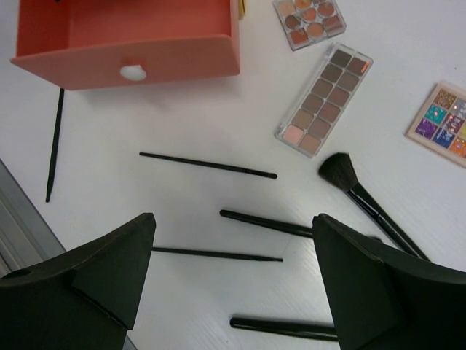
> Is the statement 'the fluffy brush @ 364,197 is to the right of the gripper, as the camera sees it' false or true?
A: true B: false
A
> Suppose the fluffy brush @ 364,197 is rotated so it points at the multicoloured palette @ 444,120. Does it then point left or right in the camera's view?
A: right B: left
A
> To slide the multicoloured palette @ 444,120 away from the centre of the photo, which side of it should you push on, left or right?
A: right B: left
B
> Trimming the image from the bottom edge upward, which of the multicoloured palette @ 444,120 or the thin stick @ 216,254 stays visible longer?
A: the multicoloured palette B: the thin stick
A
